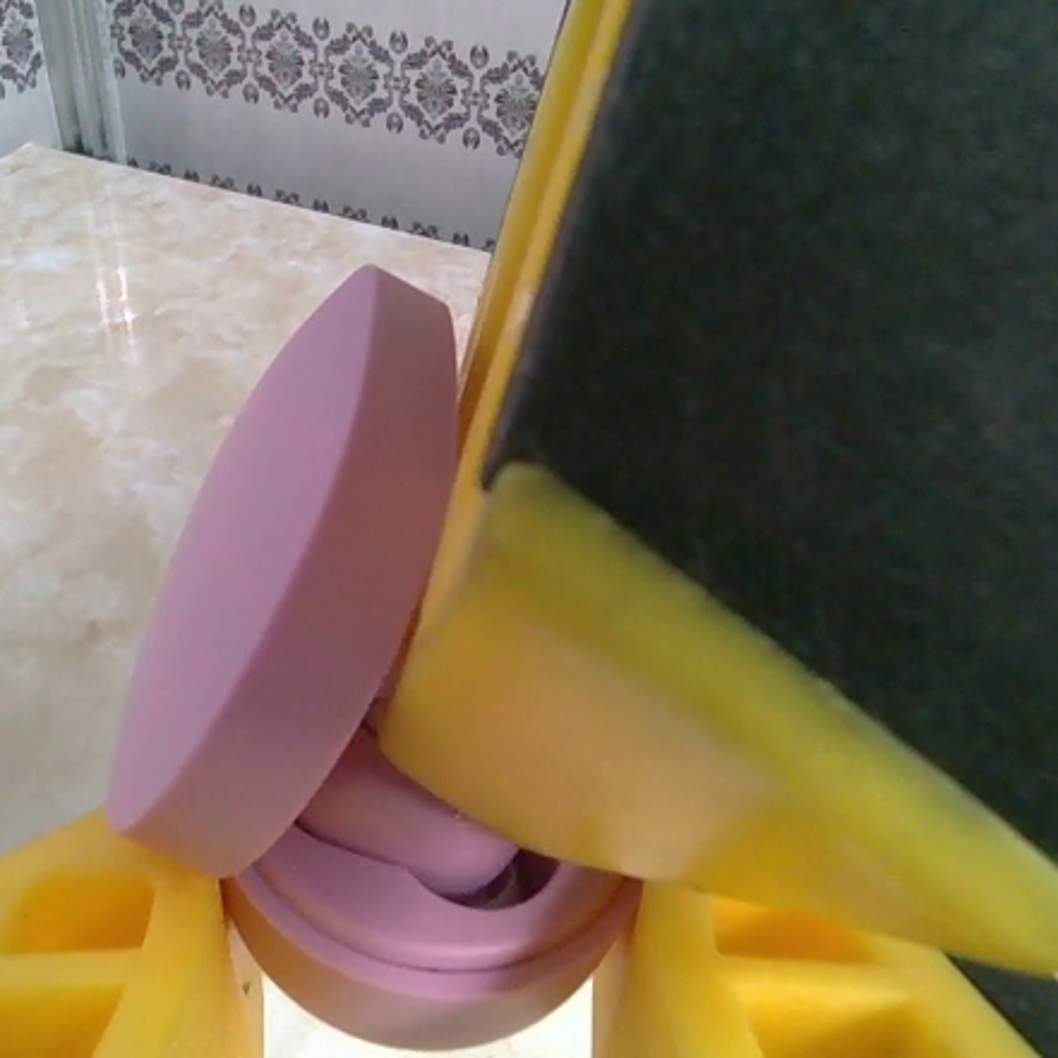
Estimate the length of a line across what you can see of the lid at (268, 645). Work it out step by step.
Actual span: about 4.8 cm
Edge pixels: (182, 861), (411, 288)
Span in pixels = sqrt((411 - 182)^2 + (861 - 288)^2) = 617 px
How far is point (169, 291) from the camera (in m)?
0.570
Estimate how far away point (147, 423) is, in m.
0.469
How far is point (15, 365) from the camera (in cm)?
50.1
